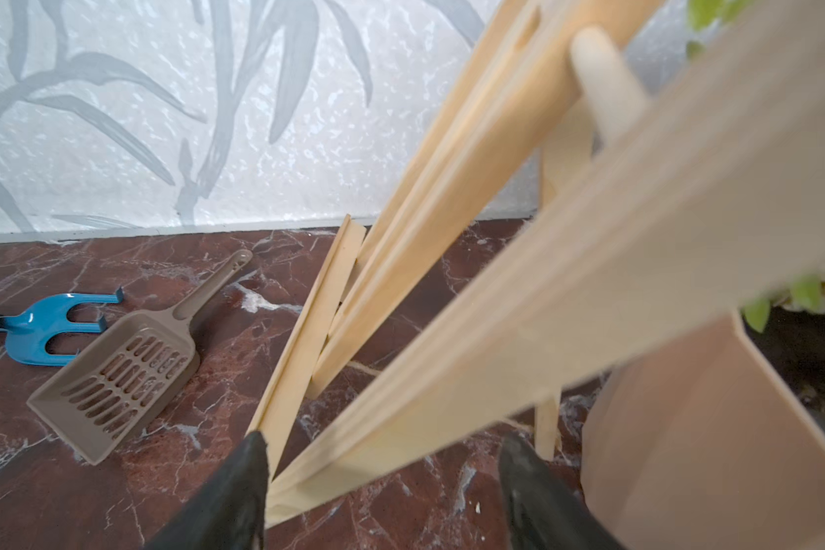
How far to go forward till I'm level with the blue garden fork at (30, 329)? In cm, please. No need to be exact. Answer in a sentence.
The approach-axis offset between the TCP and the blue garden fork at (30, 329) is 19 cm.
State whether the blue garden fork at (30, 329) appears left or right of the gripper. Answer in a sentence.
In this image, the blue garden fork at (30, 329) sits on the gripper's left.
Q: lateral offset of the brown slotted scoop at (106, 394) from the end effector's fingertips. In cm, please. No need to be exact. Answer in a sentence.
Measured left/right from the fingertips, the brown slotted scoop at (106, 394) sits 23 cm to the left.
Would moving the gripper 20 cm in its pointing direction leave it still before the brown slotted scoop at (106, 394)?
No
